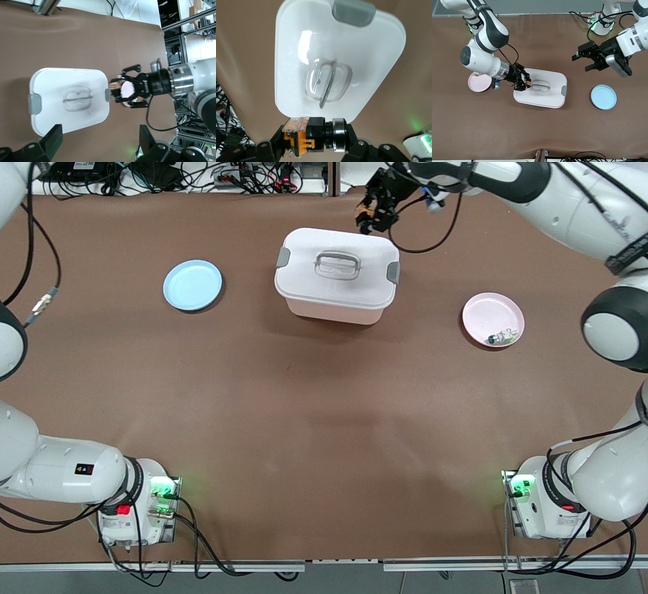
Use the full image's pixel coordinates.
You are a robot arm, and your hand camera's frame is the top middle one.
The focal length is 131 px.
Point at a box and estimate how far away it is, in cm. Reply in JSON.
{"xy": [365, 43], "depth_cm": 23.1}
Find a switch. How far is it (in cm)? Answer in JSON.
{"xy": [306, 136], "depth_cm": 12.8}
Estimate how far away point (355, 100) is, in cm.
33.2
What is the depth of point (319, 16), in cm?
20.3
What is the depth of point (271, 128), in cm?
75.1
